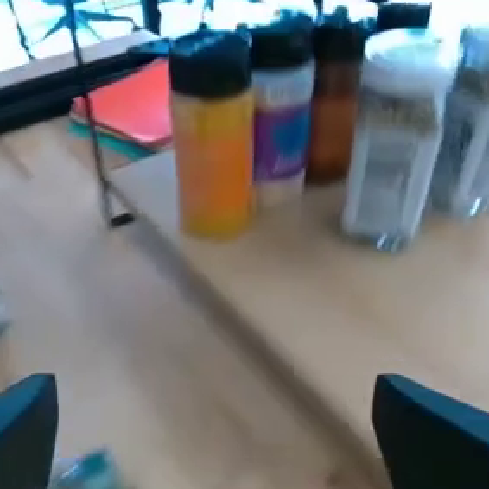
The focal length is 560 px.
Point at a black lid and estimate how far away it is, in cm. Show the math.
Location: (211, 71)
Endpoints: (170, 63), (247, 63)
Size in the image = 247 - 170 = 77 px
True size ≈ 4.0 cm
Depth = focal length · true size / size in the image = 560 · 4.0 / 77 = 29.1 cm
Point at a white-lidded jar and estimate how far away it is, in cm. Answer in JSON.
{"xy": [410, 59], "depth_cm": 27.0}
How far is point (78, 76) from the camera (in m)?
0.63
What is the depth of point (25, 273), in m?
0.41
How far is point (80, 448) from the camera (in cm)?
30.0
